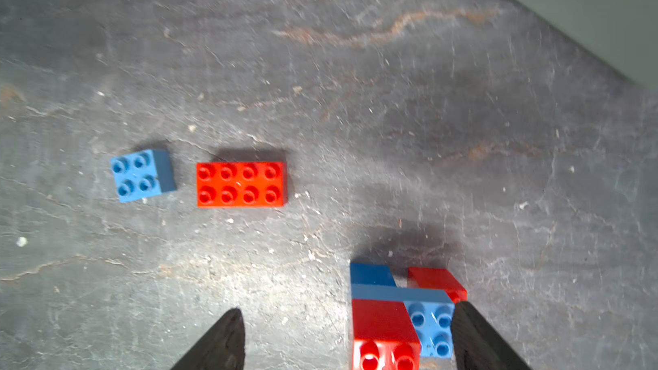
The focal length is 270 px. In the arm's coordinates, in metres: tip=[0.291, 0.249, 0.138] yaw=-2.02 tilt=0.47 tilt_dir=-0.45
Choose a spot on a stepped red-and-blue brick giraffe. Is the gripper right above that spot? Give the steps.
Stepped red-and-blue brick giraffe: pixel (383, 327)
Going straight down, the gripper lands at: (346, 243)
Gap right in the image ≈ 0.018 m
Gap up in the image ≈ -0.020 m
Image right, in the arm's axes = (cos(yaw), sin(yaw)) = (cos(-2.02), sin(-2.02)) = (-0.434, -0.901)
Image up, in the arm's axes = (-sin(yaw), cos(yaw)) = (0.901, -0.434)
Move = gap right × image right + gap up × image up = 0.018 × (-0.434, -0.901) + (-0.020) × (0.901, -0.434) = (-0.026, -0.008) m
Goal = tip + move = (0.291, 0.249) + (-0.026, -0.008) = (0.265, 0.241) m
Length of the move = √((-0.026)² + (-0.008)²) = 0.027 m
Lined up (within 0.02 m)? 0.027 ≥ 0.02, so no
